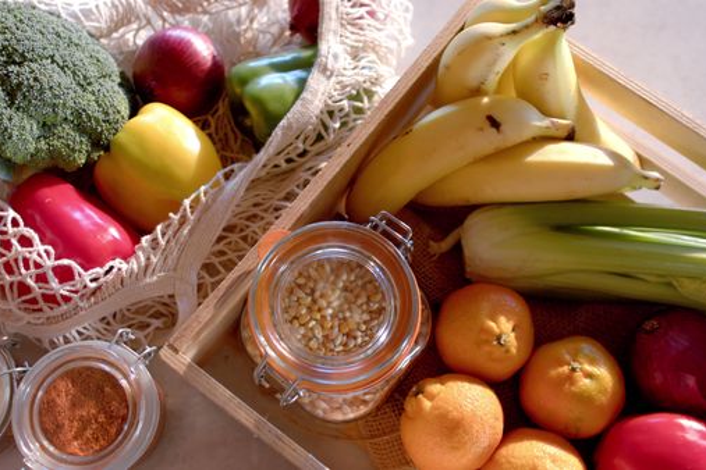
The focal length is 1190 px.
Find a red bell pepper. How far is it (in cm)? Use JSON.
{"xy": [67, 230], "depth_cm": 81.8}
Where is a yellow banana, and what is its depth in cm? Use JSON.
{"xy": [538, 175], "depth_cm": 76.5}
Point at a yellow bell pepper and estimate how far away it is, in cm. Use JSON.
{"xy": [155, 166], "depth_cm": 83.2}
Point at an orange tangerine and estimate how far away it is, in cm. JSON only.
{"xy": [573, 387], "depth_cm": 74.1}
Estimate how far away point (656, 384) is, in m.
0.762
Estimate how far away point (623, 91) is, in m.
0.809
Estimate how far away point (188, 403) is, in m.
0.843
